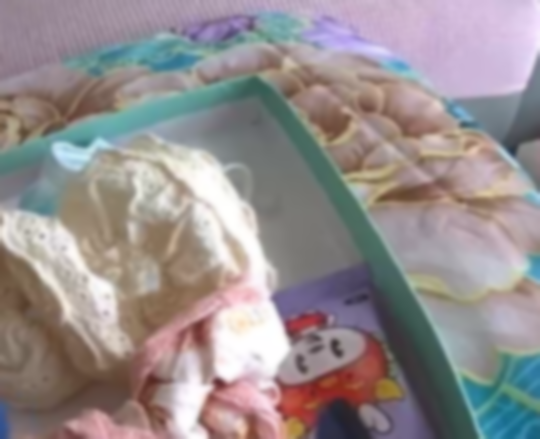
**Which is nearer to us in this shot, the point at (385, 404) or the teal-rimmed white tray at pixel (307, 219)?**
Depth-wise, of the point at (385, 404) and the teal-rimmed white tray at pixel (307, 219), the nearer is the point at (385, 404).

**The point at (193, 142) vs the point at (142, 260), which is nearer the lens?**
Of the two, the point at (193, 142) and the point at (142, 260), the one nearest the camera is the point at (142, 260).

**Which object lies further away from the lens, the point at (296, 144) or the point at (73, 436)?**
Between the point at (296, 144) and the point at (73, 436), the more distant from the lens is the point at (296, 144).

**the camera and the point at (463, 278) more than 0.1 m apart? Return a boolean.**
true

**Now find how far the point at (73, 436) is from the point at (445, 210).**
A straight line from the point at (445, 210) to the point at (73, 436) would be 0.183 m long.

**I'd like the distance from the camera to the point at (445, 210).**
Measured from the camera, the point at (445, 210) is 0.226 m away.

